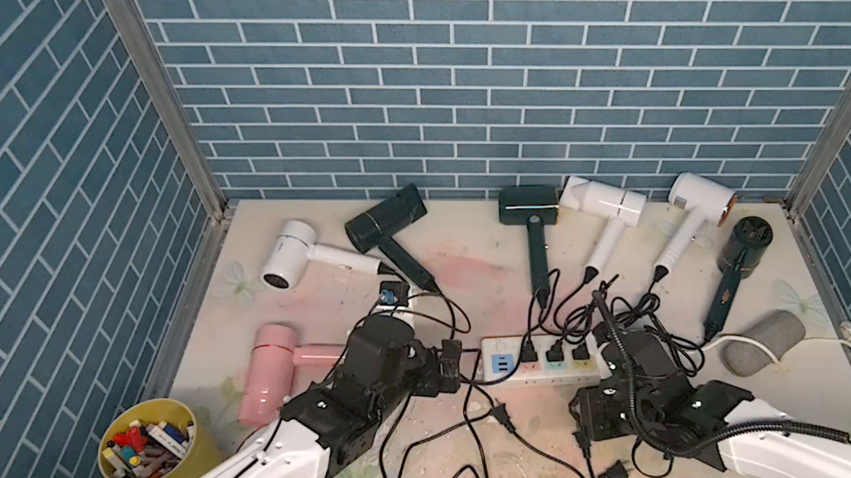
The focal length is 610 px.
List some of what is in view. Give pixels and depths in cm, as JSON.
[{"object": "dark teal round hair dryer", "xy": [741, 256], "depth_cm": 107.3}, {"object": "white boxy hair dryer", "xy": [603, 244], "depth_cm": 112.9}]
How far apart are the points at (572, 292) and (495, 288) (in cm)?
13.8
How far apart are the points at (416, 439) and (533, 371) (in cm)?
20.6
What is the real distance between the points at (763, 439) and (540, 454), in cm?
40.6
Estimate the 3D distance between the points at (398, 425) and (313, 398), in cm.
32.7
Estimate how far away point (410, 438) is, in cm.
91.8
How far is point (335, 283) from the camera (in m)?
1.107
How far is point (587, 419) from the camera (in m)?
0.787
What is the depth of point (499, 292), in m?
1.097
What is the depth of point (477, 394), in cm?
96.8
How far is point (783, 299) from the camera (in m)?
1.101
